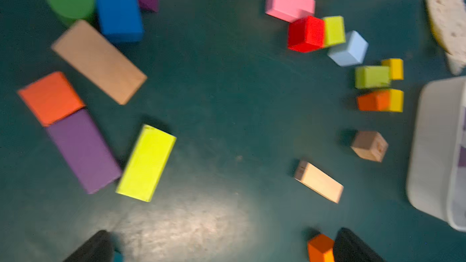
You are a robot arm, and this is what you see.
Seen from the wrist camera, if the arm fetches the plain wooden block @ (81, 45) and brings it back to the gripper's starting point, is the trip back a move to the left? no
Tapping the purple brick @ (75, 134) on its left edge sends it which way, toward the centre or away from the centre of the image? toward the centre
Suppose I mirror this picture across its vertical axis. Would the plain wooden block @ (81, 45) then appear on the left or right? right
